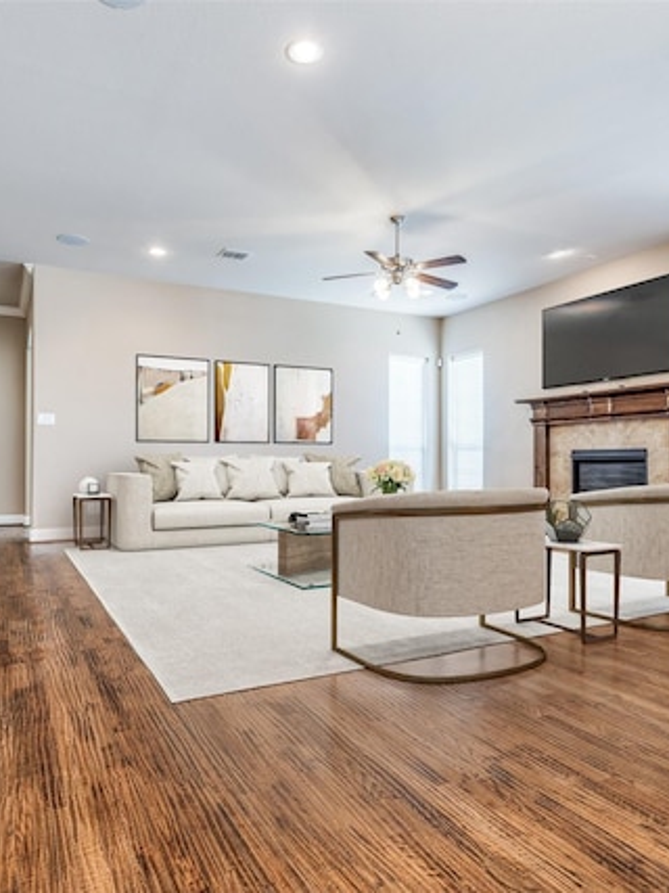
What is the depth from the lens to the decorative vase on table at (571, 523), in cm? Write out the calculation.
Edges: (546, 521), (590, 521)
Actual size across the view ≈ 22.1 cm
Size in the image = 590 - 546 = 44 px
Focal length ≈ 630 px
Distance = focal length · actual size / size in the image = 630 · 22.1 / 44 = 316.4 cm
